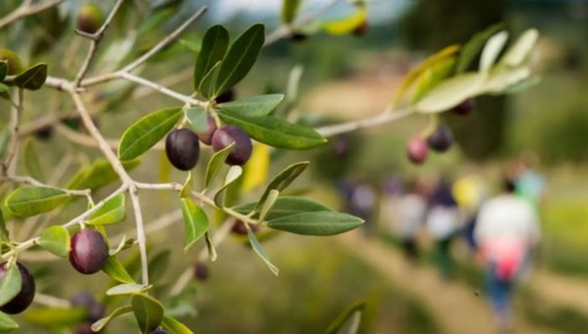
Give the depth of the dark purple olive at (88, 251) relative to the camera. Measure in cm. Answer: About 61.0 centimeters
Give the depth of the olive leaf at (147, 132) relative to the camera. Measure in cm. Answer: About 68.0 centimeters
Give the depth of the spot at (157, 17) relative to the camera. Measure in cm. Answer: About 101.1 centimeters
